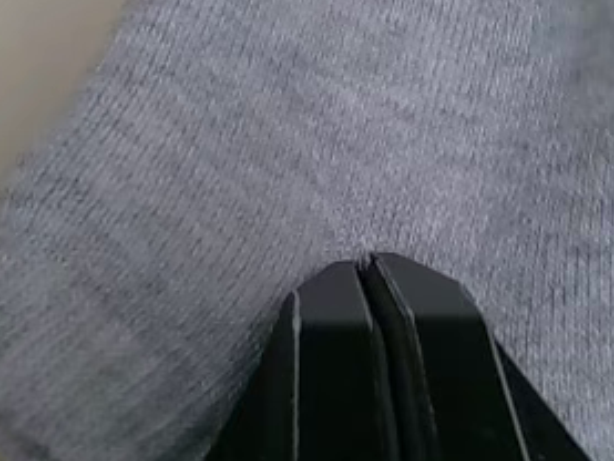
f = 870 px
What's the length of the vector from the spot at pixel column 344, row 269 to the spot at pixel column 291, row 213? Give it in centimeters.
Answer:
1 cm
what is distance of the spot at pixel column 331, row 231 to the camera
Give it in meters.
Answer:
0.09 m
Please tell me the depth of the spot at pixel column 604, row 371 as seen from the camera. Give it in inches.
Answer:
4 in
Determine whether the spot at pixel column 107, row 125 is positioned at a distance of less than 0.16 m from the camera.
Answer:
yes
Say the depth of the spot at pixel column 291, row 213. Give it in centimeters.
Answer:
9 cm
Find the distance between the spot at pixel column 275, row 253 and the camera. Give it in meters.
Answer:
0.09 m
